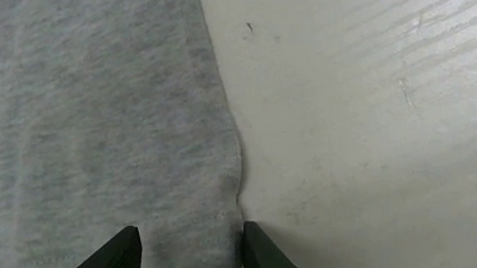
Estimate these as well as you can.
In this picture, the grey fabric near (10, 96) is left of the gripper or right? Answer in JSON.
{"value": "left"}

Looking down the gripper's axis, how far ahead of the tips is the grey fabric in cm? Answer in JSON.
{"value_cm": 7.1}

